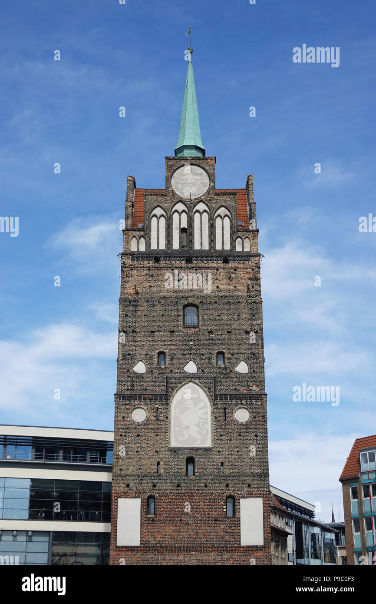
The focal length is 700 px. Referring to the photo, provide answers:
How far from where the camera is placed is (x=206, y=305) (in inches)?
1309

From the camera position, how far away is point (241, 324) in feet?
108

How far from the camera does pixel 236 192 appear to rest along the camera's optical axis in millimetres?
35344

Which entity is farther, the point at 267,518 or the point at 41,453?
the point at 41,453

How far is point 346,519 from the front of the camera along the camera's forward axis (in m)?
46.7

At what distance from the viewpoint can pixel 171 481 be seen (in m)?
30.2

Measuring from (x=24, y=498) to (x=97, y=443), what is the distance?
18.6ft

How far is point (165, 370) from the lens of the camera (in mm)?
32094

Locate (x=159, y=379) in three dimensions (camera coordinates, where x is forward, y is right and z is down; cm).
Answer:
(3194, -129, 352)

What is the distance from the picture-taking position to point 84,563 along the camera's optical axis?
35594 mm

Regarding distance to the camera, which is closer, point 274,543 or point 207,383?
point 207,383

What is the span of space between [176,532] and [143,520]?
1.51m

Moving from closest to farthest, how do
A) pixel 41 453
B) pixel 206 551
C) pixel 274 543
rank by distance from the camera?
pixel 206 551, pixel 41 453, pixel 274 543

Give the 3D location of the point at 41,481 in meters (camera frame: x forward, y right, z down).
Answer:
(36.47, -7.57, 9.29)

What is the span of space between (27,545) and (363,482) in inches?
877

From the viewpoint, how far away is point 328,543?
7950 cm

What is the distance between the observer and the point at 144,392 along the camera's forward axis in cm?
3169

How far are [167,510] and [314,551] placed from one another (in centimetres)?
4875

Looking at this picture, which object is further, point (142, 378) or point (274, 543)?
point (274, 543)

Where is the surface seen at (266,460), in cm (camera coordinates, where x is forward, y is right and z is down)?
(3069, 344, 690)

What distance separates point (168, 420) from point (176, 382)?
5.89 ft

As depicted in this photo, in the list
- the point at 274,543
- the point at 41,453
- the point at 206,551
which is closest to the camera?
the point at 206,551
